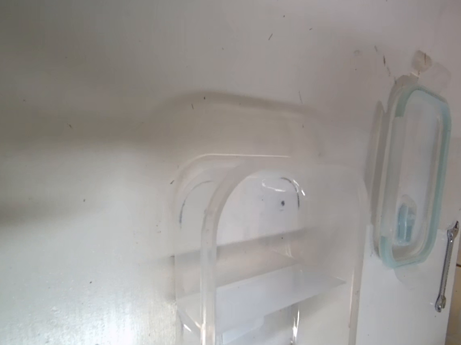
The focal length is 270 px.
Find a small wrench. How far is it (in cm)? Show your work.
Location: (453, 229)
Edges: (438, 312), (454, 223)
Size in the image = √((454 - 438)² + (312 - 223)²) = 90 px
Physical size ≈ 14.6 cm
Distance = focal length · physical size / size in the image = 270 · 14.6 / 90 = 43.8 cm
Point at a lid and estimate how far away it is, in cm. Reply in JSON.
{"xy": [414, 128], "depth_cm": 34.0}
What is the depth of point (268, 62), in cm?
19.9
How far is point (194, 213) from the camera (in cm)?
18.3
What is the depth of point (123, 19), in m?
0.144
